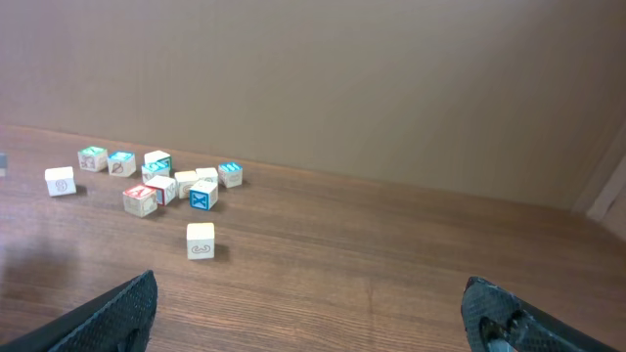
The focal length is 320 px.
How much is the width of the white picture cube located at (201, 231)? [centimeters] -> 2.9 centimeters
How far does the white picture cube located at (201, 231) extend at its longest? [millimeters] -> 40 millimeters
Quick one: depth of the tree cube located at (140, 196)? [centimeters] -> 42.0 centimeters
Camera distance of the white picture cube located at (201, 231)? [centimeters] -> 36.7 centimeters
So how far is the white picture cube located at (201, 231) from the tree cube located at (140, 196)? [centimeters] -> 11.8 centimeters
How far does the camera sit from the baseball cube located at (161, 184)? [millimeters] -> 451 millimeters
